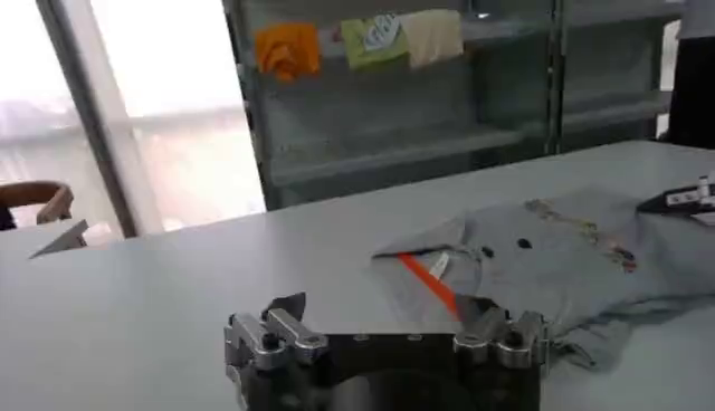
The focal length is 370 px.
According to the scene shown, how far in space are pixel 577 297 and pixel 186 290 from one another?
0.402 metres

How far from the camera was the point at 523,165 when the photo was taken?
715mm

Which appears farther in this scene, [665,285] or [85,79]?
[85,79]

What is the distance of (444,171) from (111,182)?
4.895ft

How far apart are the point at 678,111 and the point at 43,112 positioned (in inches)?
93.98

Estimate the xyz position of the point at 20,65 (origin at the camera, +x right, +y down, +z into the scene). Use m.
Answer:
(-1.359, -0.583, 1.476)

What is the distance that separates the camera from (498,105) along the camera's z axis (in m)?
1.453

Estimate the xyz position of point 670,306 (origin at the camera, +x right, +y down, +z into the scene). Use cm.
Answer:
(25.5, 7.9, 29.9)

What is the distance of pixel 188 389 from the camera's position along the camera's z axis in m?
0.284

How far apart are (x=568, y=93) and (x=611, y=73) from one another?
24.2 centimetres

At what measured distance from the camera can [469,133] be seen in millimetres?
1376

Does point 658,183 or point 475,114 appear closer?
point 658,183

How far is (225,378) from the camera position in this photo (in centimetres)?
29.0

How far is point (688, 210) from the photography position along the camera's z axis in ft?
1.091

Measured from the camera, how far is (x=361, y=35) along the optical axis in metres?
1.106

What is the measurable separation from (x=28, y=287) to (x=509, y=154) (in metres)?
1.449

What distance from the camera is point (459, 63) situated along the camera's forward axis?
1568 millimetres

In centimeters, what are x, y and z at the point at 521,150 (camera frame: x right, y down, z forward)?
(61.3, -22.7, 138.6)

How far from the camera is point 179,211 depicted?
5.700 feet

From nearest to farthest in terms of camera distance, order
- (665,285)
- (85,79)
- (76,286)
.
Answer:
(665,285)
(76,286)
(85,79)

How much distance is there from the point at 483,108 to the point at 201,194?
132.5 centimetres

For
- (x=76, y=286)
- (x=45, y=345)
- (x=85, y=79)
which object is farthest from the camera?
(x=85, y=79)
